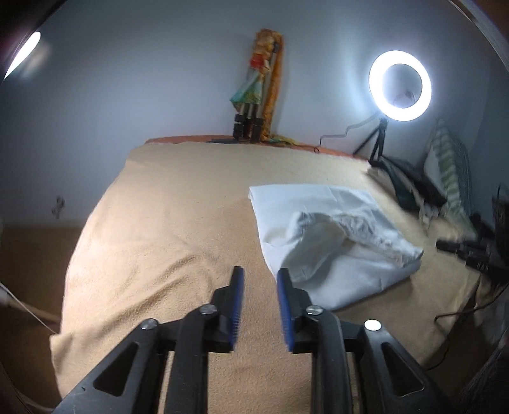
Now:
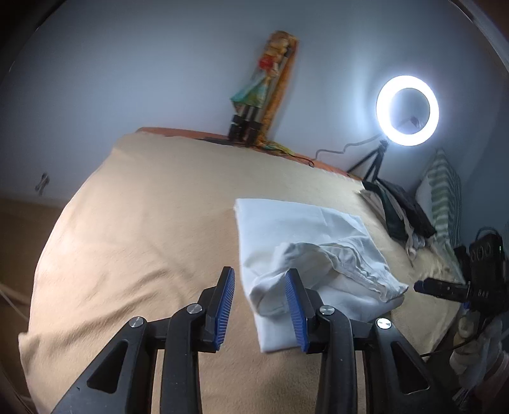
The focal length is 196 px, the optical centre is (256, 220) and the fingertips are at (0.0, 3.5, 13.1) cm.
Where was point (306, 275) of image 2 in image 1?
[321, 247]
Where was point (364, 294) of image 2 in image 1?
[380, 260]
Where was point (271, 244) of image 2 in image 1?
[285, 221]
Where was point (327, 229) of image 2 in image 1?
[338, 204]
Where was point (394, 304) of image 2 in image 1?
[411, 268]
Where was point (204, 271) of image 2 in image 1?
[228, 254]
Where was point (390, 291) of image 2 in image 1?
[405, 256]
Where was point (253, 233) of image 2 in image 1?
[268, 213]
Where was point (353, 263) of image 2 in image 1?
[365, 231]
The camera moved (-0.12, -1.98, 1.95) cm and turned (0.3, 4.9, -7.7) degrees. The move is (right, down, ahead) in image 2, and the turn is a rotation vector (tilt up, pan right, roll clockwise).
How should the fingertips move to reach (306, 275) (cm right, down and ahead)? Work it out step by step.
Same point in image 1: (321, 247)
Lens distortion: too large to triangulate
Depth by eye ≈ 18.1 cm
Right of the camera ≈ 4.9 cm
Down from the camera ≈ 5.4 cm
Offset = (right, down, depth) − fingertips = (4.9, 5.4, 18.1) − (0.0, 3.5, 13.1) = (4.9, 1.9, 5.0) cm
Between the fingers? no
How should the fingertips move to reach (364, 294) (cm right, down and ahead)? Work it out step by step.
Same point in image 1: (380, 260)
Lens distortion: too large to triangulate
Depth by eye ≈ 19.1 cm
Right of the camera ≈ 12.6 cm
Down from the camera ≈ 8.7 cm
Offset = (right, down, depth) − fingertips = (12.6, 8.7, 19.1) − (0.0, 3.5, 13.1) = (12.6, 5.2, 6.0) cm
Between the fingers? no
